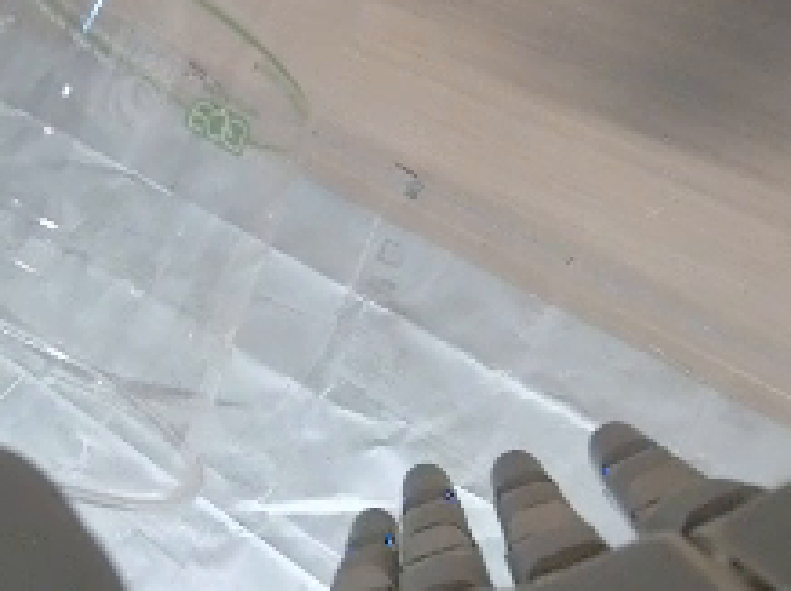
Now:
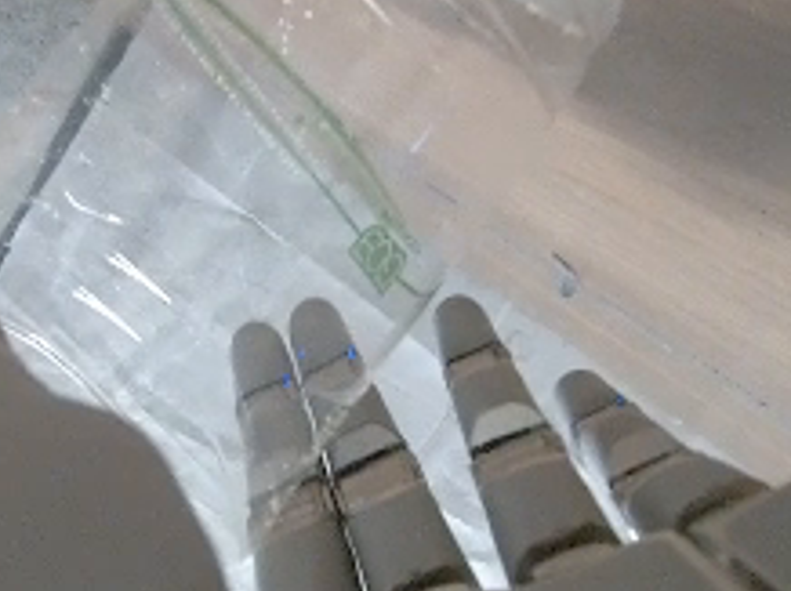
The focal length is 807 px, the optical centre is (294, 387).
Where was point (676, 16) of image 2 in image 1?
out of view
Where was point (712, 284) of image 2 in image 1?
[503, 167]
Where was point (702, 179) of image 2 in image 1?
[464, 90]
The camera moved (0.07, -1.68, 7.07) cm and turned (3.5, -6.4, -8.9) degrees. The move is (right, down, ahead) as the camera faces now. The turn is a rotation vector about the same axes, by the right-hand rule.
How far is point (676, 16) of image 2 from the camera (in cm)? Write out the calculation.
In image 1: out of view, so can't triangulate
Depth by eye ≈ 13.8 cm
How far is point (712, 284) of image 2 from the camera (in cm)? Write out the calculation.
In image 1: (503, 167)
Lens distortion: small, but non-square pixels can throw off triangulation
Depth by eye ≈ 26.1 cm
